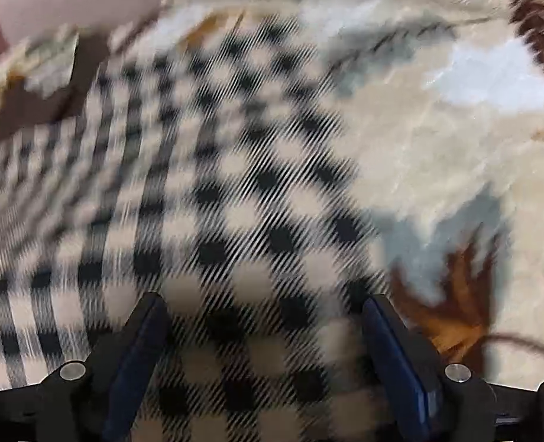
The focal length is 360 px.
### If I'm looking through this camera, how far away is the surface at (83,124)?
Around 245mm

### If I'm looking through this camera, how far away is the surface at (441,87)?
Around 205mm

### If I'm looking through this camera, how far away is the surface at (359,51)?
Around 241mm

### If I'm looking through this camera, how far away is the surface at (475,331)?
Around 125mm

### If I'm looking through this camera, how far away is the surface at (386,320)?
Around 99mm

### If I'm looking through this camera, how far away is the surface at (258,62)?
Around 249mm

